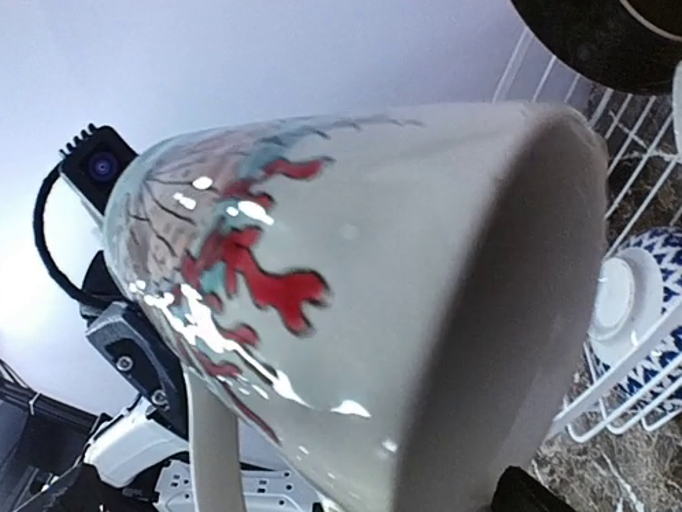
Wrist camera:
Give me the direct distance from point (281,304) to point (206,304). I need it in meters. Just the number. 0.024
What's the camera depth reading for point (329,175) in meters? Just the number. 0.070
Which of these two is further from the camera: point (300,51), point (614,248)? point (300,51)
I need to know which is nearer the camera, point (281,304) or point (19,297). point (281,304)
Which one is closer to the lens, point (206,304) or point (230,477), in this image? point (206,304)
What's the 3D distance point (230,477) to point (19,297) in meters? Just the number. 0.660
